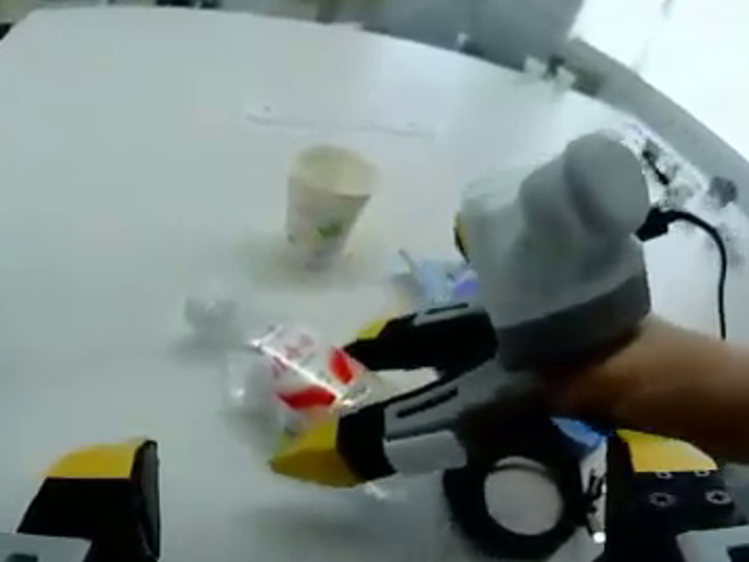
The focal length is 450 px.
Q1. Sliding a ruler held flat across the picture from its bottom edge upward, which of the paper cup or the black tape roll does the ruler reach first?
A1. The black tape roll.

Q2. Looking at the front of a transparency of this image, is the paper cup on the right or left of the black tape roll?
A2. Left.

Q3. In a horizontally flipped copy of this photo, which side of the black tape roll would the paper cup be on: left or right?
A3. Right.

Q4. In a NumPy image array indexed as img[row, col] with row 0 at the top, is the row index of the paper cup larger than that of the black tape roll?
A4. No.

